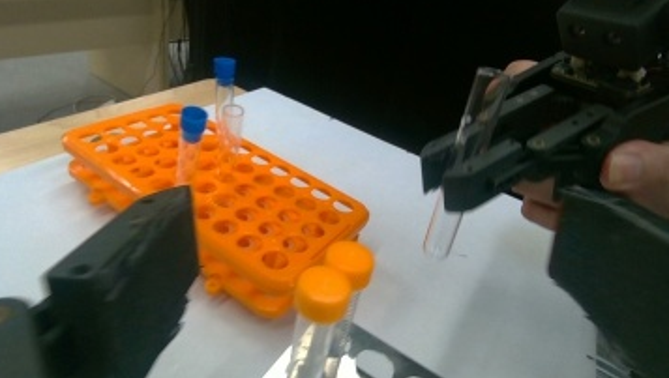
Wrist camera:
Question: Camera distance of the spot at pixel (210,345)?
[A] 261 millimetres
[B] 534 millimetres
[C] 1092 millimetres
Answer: [A]

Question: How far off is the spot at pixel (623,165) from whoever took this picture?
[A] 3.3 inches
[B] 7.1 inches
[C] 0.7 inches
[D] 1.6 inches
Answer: [B]

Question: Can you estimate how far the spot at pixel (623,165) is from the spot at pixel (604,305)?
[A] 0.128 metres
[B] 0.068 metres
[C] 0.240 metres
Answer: [A]

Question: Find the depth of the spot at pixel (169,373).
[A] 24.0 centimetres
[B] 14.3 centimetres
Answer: [A]

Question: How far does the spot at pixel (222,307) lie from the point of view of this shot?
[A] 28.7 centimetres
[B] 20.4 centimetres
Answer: [A]

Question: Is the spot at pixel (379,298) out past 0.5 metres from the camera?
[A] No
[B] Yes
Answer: [A]

